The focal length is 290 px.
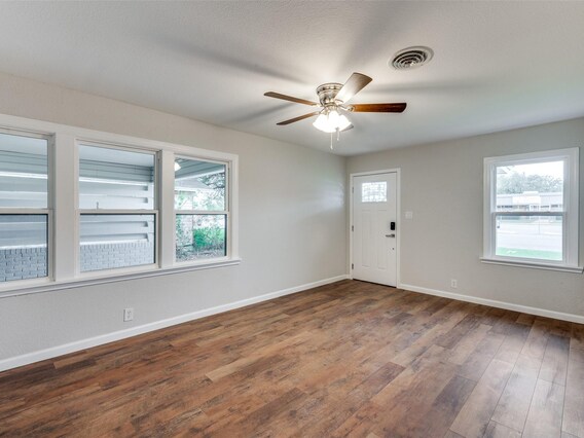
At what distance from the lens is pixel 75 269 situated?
278 cm

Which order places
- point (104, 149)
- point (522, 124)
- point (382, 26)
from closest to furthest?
point (382, 26) → point (104, 149) → point (522, 124)

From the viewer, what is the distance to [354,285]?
5229 millimetres

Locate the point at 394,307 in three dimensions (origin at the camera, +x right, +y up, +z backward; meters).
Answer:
(1.41, -1.23, -4.01)

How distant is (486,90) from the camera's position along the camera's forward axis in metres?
2.64

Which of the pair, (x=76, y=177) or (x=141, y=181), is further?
(x=141, y=181)

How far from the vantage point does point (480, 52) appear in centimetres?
204

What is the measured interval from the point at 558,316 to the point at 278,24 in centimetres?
444

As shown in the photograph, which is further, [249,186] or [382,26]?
[249,186]

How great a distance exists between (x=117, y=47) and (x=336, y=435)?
2907mm

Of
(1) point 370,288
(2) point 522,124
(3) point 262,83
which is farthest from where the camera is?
(1) point 370,288

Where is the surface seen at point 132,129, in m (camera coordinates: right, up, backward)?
(-1.68, 0.95, -3.11)

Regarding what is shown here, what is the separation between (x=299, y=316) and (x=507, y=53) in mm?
3249

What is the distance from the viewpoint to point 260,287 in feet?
14.2

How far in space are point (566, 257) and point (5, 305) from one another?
18.9ft

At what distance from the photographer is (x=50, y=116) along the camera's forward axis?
2.65 m

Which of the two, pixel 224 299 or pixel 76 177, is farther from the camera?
pixel 224 299

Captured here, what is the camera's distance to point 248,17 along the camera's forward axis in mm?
1732

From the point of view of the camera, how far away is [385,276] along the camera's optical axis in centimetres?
519

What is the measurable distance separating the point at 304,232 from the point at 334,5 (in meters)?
3.64

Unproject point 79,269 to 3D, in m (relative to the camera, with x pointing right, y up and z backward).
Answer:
(-2.03, -0.49, -2.83)

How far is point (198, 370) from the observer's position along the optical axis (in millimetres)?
2465

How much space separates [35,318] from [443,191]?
512cm
